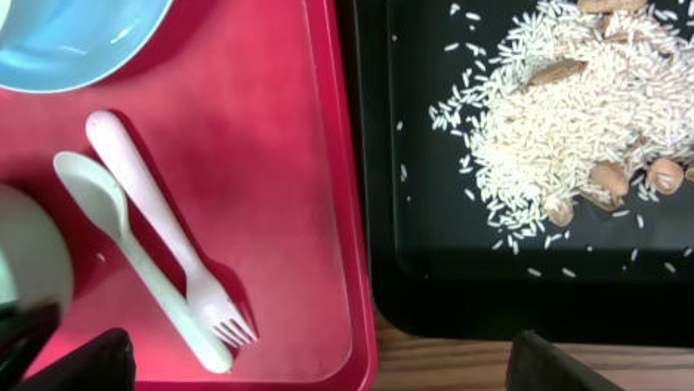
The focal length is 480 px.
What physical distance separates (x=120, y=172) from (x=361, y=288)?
0.144 meters

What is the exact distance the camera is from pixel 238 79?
0.236m

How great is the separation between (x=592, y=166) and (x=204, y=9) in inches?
7.66

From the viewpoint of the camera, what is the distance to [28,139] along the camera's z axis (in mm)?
265

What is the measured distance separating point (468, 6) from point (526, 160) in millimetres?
75

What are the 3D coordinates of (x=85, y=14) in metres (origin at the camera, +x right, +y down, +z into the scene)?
(-0.132, -0.091, 0.230)

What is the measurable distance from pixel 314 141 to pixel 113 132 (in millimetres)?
108

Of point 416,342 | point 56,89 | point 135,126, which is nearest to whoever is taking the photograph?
point 56,89

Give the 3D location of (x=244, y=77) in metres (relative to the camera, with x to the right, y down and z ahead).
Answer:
(-0.051, -0.059, 0.235)

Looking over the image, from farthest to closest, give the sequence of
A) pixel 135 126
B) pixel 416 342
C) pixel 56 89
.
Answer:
pixel 416 342
pixel 135 126
pixel 56 89

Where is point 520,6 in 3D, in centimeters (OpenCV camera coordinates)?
(7.5, -8.2, 20.9)

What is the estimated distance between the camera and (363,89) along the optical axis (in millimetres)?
201

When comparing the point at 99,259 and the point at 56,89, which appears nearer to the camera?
the point at 56,89

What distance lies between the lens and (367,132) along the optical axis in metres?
0.206

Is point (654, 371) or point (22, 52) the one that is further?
point (654, 371)

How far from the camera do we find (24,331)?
22.1 centimetres

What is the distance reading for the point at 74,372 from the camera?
0.072 metres

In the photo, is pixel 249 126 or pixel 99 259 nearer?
pixel 249 126

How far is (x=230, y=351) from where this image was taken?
29.2cm

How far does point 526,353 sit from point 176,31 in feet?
0.704

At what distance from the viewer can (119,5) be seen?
0.226 m

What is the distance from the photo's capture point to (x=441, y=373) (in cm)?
28.1

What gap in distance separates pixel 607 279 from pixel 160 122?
0.794 feet
